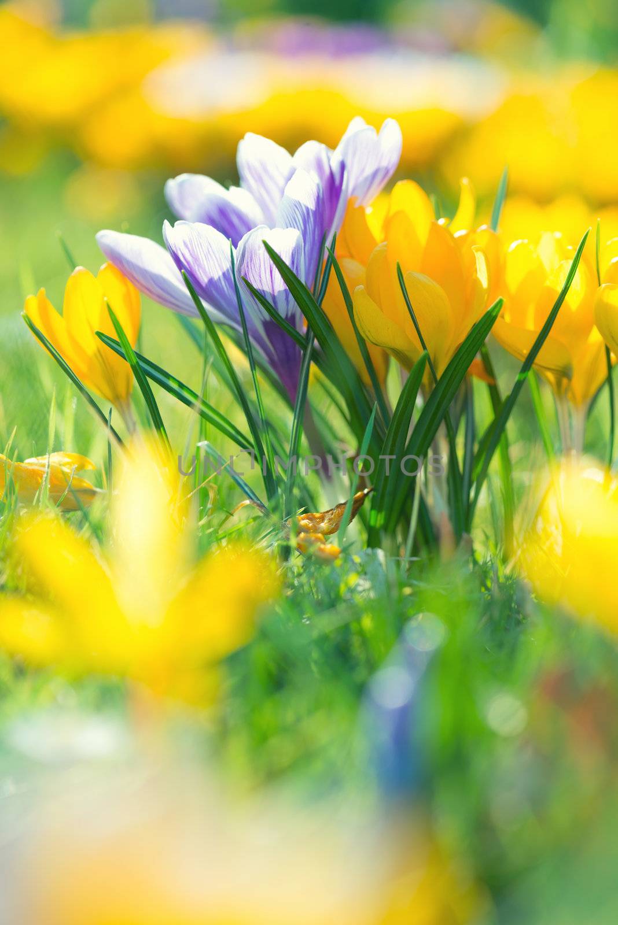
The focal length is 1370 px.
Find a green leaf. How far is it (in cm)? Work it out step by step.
Position in the image: (521, 378)
Edge pixels: (468, 528), (588, 231)
Span in pixels = √((588 - 468)² + (528 - 231)²) = 320 px
Real span ≈ 6.8 cm
Depth = focal length · real span / span in pixels = 1370 · 6.8 / 320 = 29.1 cm
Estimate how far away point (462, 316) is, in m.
0.286
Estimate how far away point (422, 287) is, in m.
0.276
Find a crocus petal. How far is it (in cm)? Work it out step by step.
Position in the image: (276, 296)
Edge pixels: (264, 226), (291, 400)
Span in pixels = √((291 - 264)² + (400 - 226)²) = 176 px
Real span ≈ 3.7 cm
Depth = focal length · real span / span in pixels = 1370 · 3.7 / 176 = 28.8 cm
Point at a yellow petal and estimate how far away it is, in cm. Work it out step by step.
Position in the image: (75, 590)
Edge pixels: (30, 516), (121, 668)
Span in pixels = √((121 - 30)² + (668 - 516)²) = 177 px
Real span ≈ 3.2 cm
Depth = focal length · real span / span in pixels = 1370 · 3.2 / 177 = 24.8 cm
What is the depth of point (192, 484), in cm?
30.9
